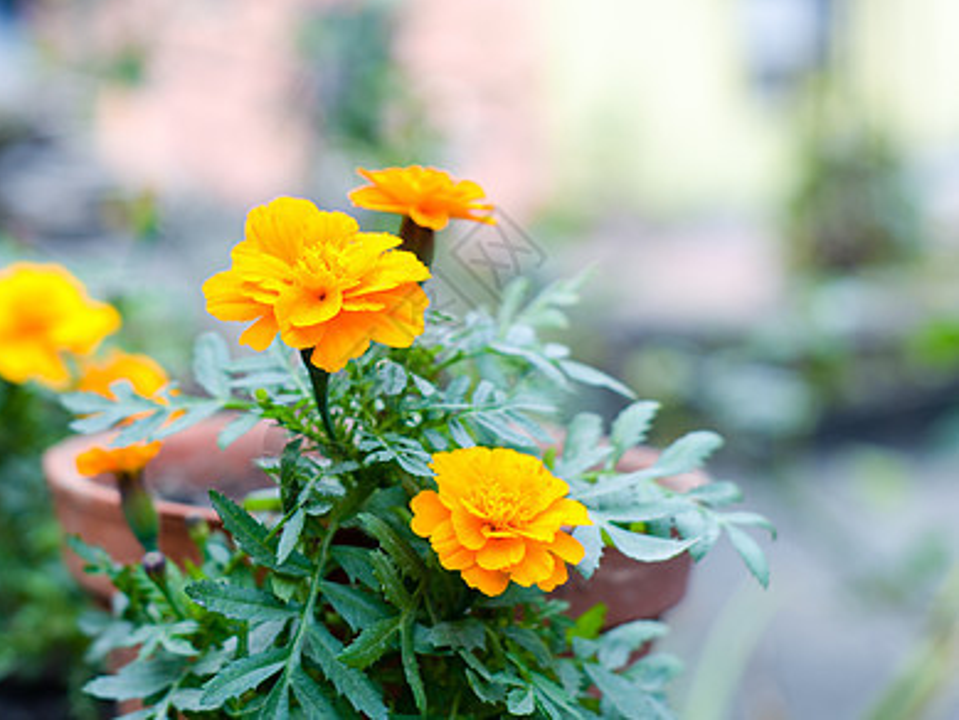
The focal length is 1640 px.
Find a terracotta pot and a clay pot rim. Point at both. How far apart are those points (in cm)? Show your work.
Terracotta pot: pixel (168, 486), depth ≈ 53.6 cm
Clay pot rim: pixel (102, 484), depth ≈ 48.0 cm
Difference across the image ≈ 1.3 cm
Depth difference = 53.6 - 48.0 = 5.6 cm
Distance = √(difference across the image² + depth difference²) = √(1.3² + 5.6²) = 5.7 cm
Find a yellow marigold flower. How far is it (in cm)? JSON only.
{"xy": [319, 284], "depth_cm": 34.6}
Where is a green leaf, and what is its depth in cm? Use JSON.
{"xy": [237, 602], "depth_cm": 35.6}
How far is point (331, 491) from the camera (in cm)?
36.9
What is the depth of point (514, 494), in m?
0.350
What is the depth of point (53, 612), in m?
0.591
